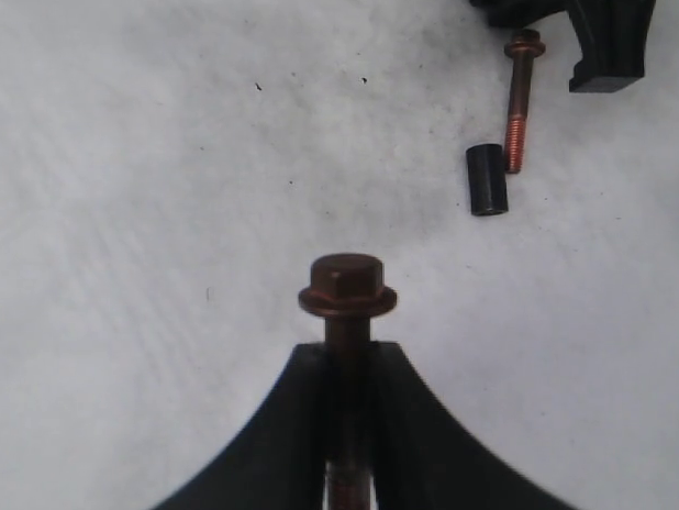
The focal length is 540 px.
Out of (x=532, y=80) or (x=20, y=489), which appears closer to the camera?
(x=20, y=489)

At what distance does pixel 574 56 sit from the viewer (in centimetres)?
29.4

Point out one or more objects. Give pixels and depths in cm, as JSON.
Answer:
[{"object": "loose black sleeve", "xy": [486, 179], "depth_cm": 26.3}, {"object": "loose copper bolt", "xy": [516, 111], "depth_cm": 27.5}]

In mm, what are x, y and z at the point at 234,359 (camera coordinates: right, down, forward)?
(-48, 48, 253)

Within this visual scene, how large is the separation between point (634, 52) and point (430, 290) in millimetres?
133

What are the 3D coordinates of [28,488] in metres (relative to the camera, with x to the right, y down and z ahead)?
(-0.132, 0.099, 0.237)

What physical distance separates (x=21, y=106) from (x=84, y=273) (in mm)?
84

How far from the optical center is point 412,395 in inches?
3.62

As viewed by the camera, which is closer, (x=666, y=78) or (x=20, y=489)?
(x=20, y=489)

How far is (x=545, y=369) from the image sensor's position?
272 mm

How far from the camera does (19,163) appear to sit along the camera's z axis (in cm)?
24.9

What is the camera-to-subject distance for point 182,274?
0.25m

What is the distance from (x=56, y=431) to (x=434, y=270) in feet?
0.61

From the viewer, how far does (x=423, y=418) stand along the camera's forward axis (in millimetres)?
85

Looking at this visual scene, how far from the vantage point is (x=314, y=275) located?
106 millimetres

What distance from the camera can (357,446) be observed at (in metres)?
0.11

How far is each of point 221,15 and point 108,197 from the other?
0.11 m
